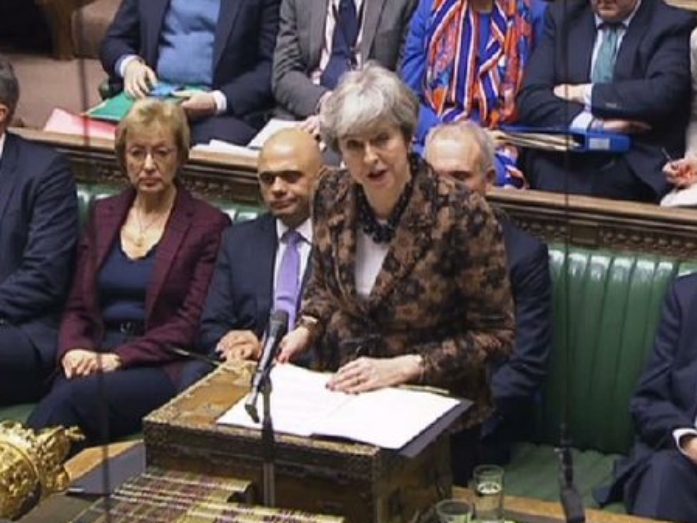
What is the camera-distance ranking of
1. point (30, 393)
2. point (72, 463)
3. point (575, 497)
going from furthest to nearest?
point (30, 393), point (72, 463), point (575, 497)

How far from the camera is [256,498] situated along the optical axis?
3747 mm

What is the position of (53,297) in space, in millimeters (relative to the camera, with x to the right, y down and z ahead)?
(-689, 83, 5220)

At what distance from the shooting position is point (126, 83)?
602cm

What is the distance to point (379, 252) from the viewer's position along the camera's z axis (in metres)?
4.19

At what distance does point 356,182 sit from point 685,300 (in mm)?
850

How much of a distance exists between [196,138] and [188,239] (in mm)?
777

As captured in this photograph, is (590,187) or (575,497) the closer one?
(575,497)

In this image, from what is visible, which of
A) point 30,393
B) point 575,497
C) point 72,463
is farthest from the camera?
point 30,393

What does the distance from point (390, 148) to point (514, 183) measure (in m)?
1.43

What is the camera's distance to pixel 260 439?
12.1 ft

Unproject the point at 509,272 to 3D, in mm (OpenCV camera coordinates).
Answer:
(346, 23, 4748)

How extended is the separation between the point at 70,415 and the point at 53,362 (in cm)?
24

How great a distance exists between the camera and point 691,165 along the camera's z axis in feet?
17.5

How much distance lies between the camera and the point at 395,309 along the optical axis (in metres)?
4.14

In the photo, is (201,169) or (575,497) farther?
(201,169)

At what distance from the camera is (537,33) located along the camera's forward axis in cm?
563

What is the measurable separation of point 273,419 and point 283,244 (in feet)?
4.04

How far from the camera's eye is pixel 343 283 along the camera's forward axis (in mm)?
4191

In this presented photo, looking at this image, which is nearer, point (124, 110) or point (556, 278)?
point (556, 278)

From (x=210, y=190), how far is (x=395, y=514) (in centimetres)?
182

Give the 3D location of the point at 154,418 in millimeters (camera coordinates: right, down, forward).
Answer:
(-331, 268, 3804)

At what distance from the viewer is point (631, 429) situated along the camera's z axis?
15.9 ft
